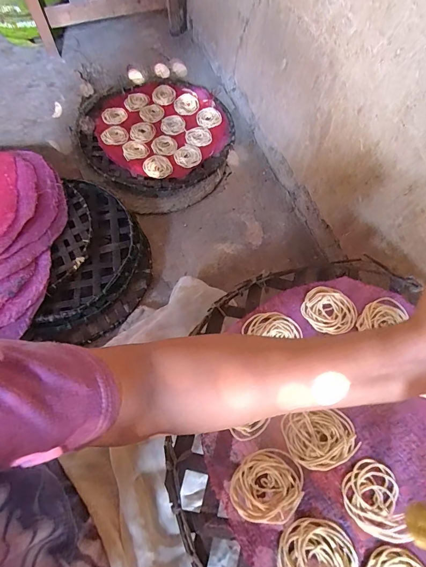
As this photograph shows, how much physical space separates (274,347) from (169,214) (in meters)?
0.58

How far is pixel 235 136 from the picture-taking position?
2.911 ft

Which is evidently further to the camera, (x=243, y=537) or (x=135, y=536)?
(x=135, y=536)

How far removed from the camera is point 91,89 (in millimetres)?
940

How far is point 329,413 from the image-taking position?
1.174ft

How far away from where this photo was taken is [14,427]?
0.18 meters

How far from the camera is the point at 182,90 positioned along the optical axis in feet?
3.10

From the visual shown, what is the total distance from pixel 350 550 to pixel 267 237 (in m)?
0.58

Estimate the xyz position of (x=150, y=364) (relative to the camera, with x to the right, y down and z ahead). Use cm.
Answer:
(-5.2, 6.7, 26.9)

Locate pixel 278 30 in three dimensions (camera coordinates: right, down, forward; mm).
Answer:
(136, -523, 674)

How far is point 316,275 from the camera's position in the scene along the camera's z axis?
43.8 centimetres

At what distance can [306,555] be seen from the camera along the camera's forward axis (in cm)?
30.5

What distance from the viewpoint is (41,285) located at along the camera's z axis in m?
0.63

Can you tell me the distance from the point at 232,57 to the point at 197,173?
361 mm

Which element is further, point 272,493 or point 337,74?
point 337,74

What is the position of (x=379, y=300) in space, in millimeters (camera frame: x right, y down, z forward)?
(214, 22, 419)

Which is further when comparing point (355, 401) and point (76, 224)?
point (76, 224)

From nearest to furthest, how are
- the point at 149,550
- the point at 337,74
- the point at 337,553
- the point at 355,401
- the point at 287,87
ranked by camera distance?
the point at 355,401 < the point at 337,553 < the point at 149,550 < the point at 337,74 < the point at 287,87

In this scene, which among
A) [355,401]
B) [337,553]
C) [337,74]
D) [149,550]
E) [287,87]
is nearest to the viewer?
[355,401]

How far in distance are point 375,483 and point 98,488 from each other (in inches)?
11.64

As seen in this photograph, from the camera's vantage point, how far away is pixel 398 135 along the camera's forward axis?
47.9 cm

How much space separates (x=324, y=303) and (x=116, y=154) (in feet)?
2.19

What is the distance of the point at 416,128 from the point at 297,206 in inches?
13.61
